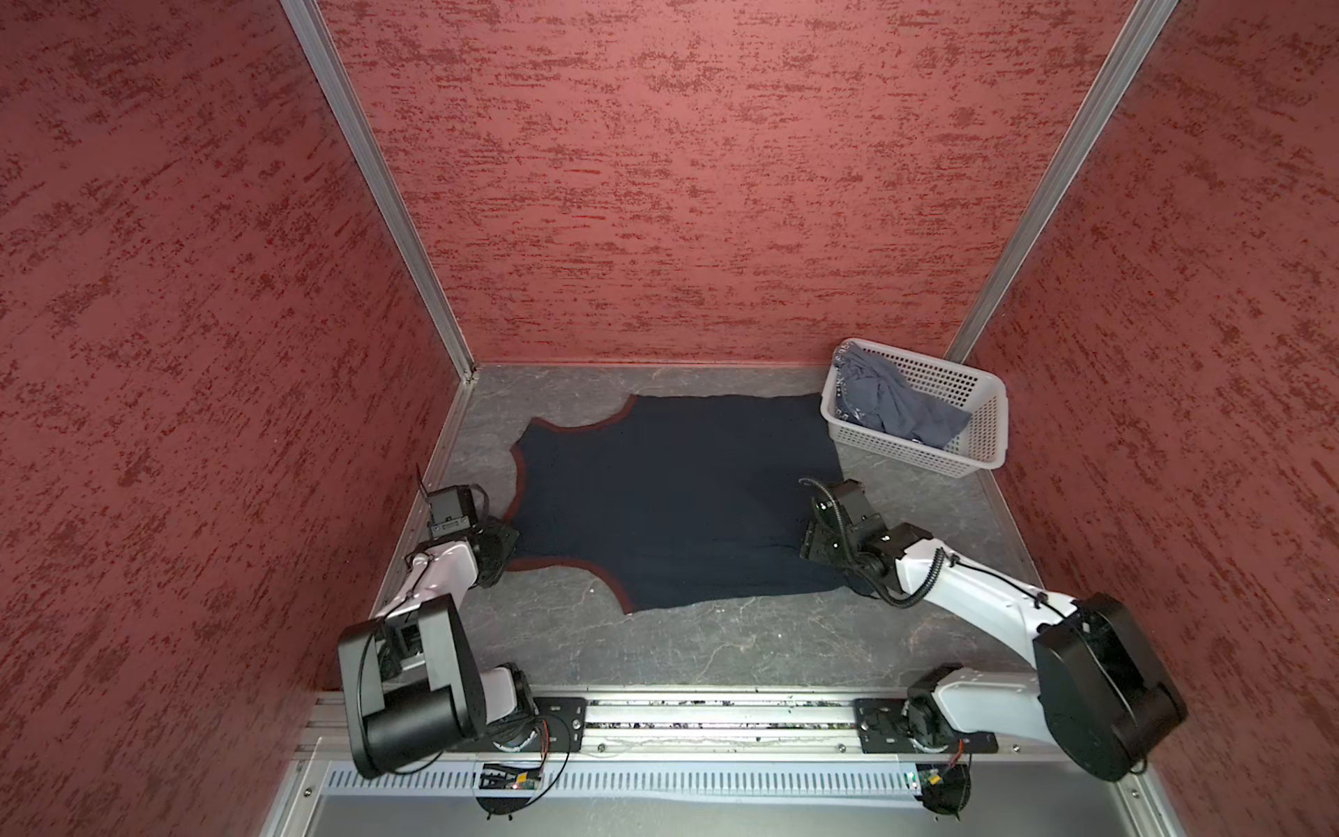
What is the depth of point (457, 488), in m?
0.738
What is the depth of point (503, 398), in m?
1.177
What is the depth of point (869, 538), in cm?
69.2
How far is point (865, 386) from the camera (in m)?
1.040
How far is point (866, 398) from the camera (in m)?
1.038
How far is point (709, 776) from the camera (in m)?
0.716
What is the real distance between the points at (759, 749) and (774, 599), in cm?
22.3
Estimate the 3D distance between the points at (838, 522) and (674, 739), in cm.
40.4
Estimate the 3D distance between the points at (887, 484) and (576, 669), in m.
0.687
